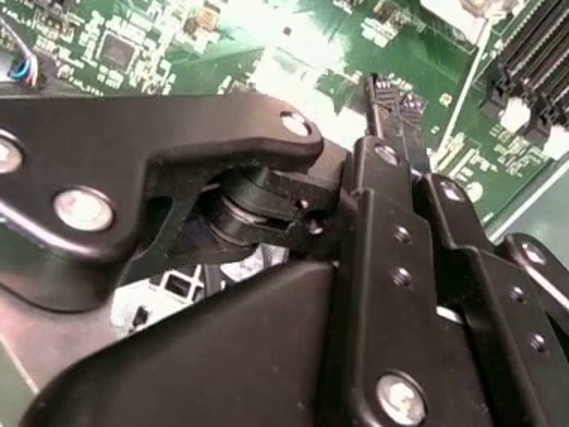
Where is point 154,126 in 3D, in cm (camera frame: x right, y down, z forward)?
(-2.1, -1.4, 9.9)

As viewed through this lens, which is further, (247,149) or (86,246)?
(247,149)

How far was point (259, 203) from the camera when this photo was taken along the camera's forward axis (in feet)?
0.388

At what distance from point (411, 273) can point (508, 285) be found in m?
0.021

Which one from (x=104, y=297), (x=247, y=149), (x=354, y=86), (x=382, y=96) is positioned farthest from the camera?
(x=354, y=86)

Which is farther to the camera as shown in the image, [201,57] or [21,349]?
[201,57]

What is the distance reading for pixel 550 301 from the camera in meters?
0.111

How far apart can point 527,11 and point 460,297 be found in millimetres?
133

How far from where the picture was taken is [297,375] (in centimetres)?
7.3

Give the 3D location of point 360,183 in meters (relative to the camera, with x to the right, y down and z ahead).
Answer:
(0.015, -0.006, 0.116)

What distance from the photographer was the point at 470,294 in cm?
10.0

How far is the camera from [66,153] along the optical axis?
0.274ft

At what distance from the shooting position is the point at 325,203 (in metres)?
0.124

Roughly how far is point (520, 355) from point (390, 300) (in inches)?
0.85

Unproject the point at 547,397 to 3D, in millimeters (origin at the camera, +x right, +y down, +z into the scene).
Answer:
(36, 25, 78)

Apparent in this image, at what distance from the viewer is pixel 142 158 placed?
0.091 meters

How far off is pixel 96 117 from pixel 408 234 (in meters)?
0.053

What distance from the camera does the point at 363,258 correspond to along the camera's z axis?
89mm

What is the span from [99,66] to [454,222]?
0.517 feet

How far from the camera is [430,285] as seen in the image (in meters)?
0.091

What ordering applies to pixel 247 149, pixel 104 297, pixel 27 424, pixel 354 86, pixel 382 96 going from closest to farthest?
pixel 27 424, pixel 104 297, pixel 247 149, pixel 382 96, pixel 354 86

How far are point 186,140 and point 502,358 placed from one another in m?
0.061

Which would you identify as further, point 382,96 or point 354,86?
point 354,86
